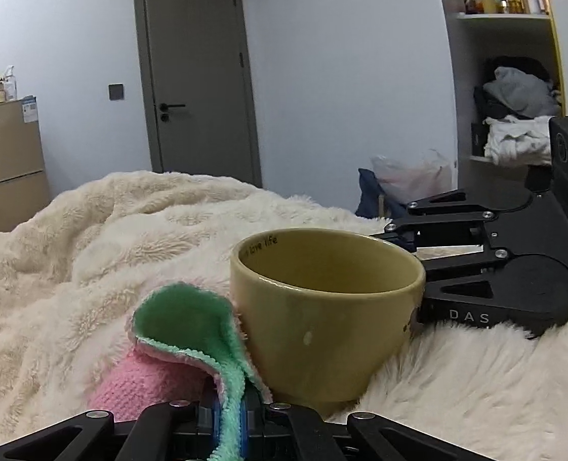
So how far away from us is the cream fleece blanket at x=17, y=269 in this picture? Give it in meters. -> 0.620 m
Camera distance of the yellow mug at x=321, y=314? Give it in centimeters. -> 13.2 cm
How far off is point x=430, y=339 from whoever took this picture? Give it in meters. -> 0.155 m
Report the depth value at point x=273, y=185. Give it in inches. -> 100.1 in
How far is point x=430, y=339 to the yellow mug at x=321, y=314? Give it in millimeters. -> 60 mm
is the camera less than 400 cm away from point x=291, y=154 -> Yes
